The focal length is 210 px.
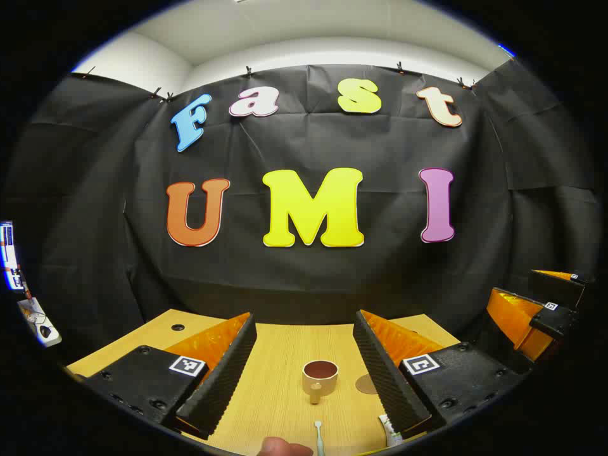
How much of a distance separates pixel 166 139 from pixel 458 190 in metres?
1.356

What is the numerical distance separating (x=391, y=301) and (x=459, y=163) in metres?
0.721

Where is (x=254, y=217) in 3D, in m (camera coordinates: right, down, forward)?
(-0.178, -0.043, 0.719)

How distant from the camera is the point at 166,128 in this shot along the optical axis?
0.749 metres

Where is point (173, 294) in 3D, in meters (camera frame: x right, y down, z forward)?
(-0.560, 0.319, 0.696)

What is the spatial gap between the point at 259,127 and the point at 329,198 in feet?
1.471

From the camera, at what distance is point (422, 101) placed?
0.707m

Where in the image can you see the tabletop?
(285, 386)

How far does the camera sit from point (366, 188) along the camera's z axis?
0.716 meters

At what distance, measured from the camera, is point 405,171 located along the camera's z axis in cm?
71.4

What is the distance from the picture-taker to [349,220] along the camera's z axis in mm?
709

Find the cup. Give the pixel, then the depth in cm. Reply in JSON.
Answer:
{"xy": [320, 377], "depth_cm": 29.5}

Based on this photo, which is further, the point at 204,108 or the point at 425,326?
the point at 204,108

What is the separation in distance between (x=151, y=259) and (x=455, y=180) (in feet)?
4.446

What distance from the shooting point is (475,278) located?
55.5 cm

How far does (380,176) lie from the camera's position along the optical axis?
28.33 inches

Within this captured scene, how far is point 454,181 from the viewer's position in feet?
2.133
